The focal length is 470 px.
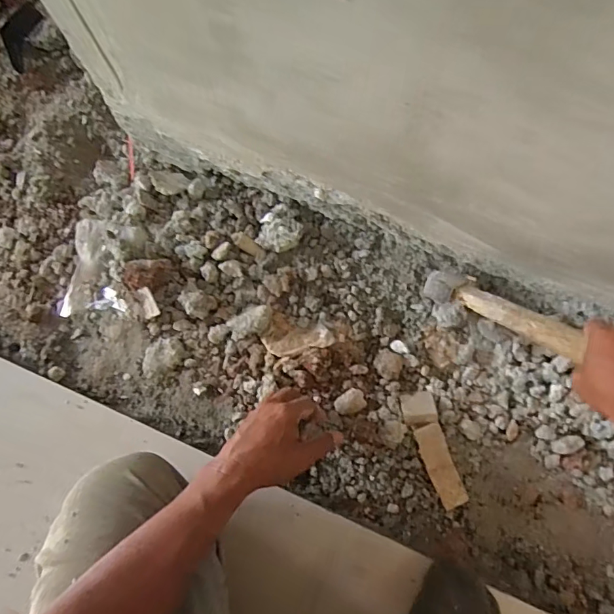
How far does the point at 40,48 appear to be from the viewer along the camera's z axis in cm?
73.7

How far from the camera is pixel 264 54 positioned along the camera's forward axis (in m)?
0.384

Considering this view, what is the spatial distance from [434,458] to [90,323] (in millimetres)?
475

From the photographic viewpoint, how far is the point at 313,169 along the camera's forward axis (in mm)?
534

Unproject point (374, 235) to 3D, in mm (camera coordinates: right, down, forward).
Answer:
(89, -94, 621)

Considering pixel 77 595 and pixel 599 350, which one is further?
pixel 599 350

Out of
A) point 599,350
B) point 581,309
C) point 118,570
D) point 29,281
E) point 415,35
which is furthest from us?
point 29,281

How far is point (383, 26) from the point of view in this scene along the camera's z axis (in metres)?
0.313

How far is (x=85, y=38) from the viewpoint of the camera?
475 millimetres

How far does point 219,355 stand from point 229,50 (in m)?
0.356

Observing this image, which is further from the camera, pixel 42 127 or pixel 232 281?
pixel 42 127

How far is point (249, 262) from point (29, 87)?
46.0 cm

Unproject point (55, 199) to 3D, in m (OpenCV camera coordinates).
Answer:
(-0.359, -0.154, 0.674)

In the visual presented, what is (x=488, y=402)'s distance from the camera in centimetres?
58.9

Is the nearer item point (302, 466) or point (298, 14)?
point (298, 14)

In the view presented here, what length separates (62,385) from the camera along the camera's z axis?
589 mm

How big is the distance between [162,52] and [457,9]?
28.1 centimetres

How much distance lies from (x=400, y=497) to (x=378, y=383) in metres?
0.136

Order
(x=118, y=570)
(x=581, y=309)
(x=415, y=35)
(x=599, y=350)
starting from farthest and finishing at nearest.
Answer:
(x=581, y=309) > (x=599, y=350) > (x=118, y=570) > (x=415, y=35)

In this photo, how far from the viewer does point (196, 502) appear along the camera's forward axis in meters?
0.407

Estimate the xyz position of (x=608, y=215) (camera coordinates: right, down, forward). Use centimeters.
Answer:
(25.6, -7.8, 40.0)

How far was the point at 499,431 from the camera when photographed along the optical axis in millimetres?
584

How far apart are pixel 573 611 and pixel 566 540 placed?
0.234 ft
